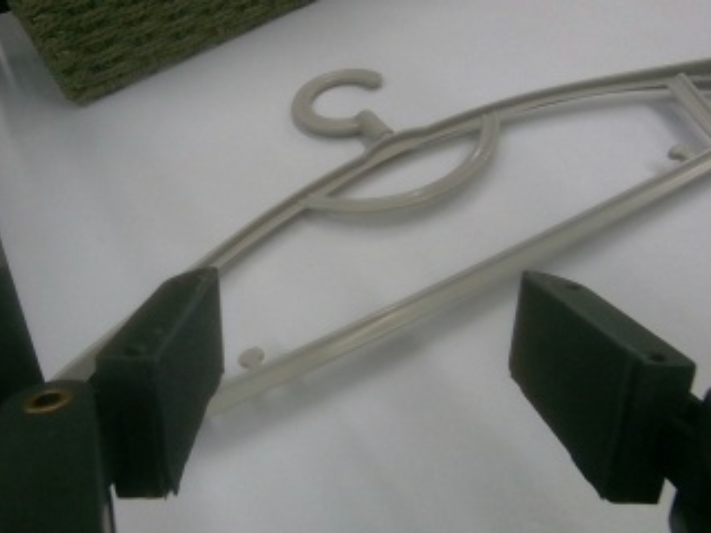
From the viewpoint of this photo, the point at (176, 263) is 241 mm away.
Of the pair the point at (467, 263) and the point at (409, 41), the one farther out is the point at (409, 41).
In camera coordinates, the point at (654, 494) has a depth of 76 mm.
Of the point at (121, 391) and the point at (385, 214), the one farther from the camera is the point at (385, 214).
In the real scene, the point at (467, 263) and the point at (183, 391) are separated by 176 mm, point to point.
The camera sees the point at (183, 391) at a depth of 75 mm.
